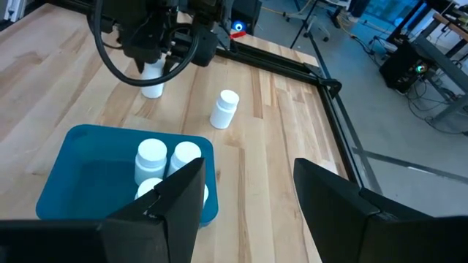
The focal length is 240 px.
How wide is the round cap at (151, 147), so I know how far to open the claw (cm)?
3.5

